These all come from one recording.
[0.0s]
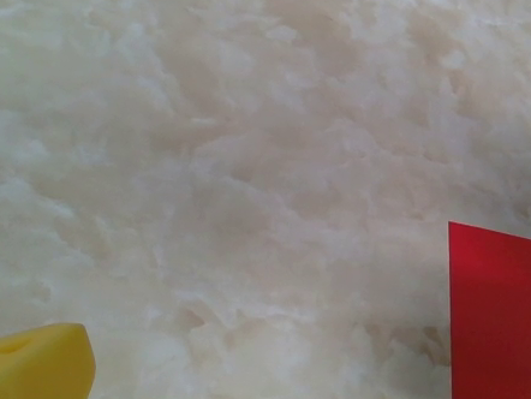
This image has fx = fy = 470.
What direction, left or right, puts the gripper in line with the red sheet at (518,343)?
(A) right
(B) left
A
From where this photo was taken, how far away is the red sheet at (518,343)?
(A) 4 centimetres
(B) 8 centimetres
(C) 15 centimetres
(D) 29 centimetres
D
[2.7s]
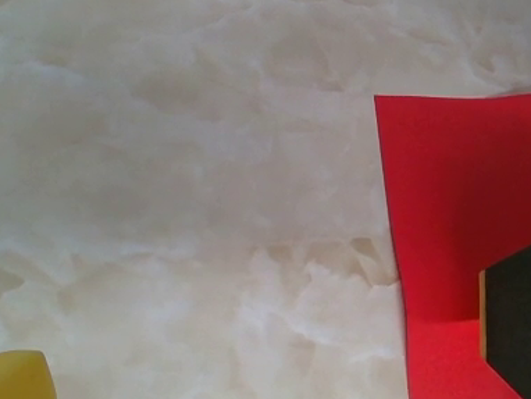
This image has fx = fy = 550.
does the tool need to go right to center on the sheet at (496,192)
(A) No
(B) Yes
B
